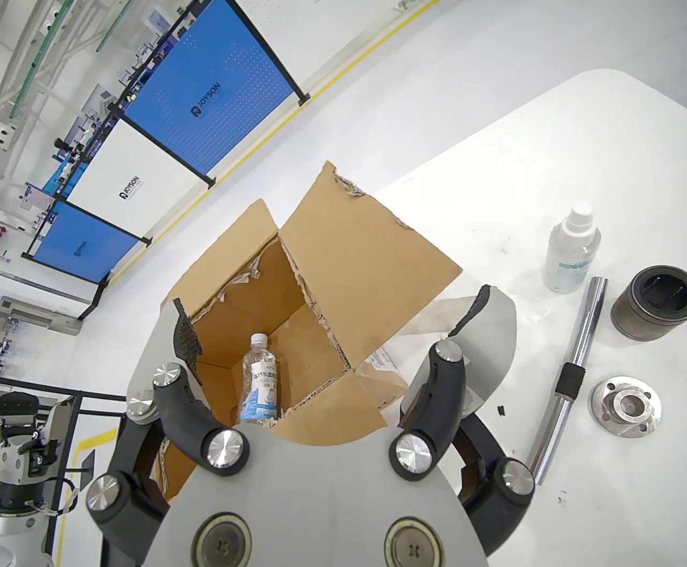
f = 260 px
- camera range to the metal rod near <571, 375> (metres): 0.24
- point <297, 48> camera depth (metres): 2.14
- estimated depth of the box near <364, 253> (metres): 0.26
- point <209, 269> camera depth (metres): 0.47
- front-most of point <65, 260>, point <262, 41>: point <262, 41>
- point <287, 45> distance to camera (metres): 2.12
